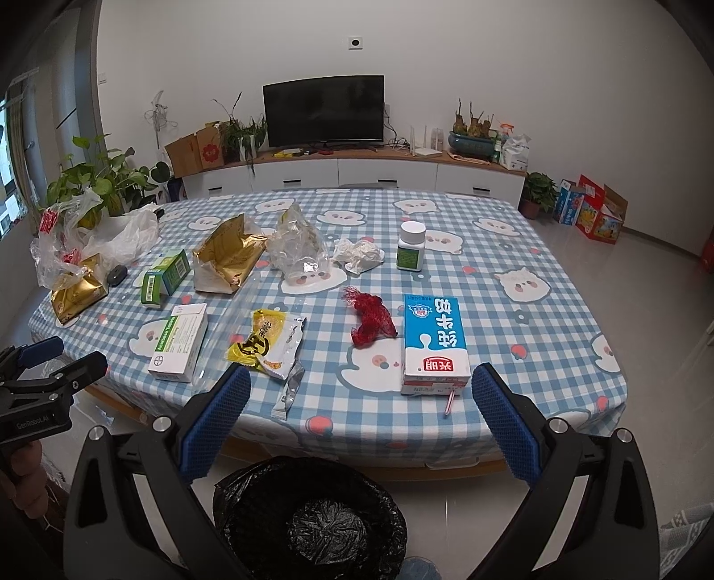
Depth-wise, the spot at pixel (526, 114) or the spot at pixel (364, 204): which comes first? spot at pixel (364, 204)
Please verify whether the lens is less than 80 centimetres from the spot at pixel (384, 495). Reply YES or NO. YES
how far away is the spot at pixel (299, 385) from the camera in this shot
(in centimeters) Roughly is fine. 28
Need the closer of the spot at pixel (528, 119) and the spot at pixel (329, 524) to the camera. spot at pixel (329, 524)
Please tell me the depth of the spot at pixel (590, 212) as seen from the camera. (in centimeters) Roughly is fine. 146
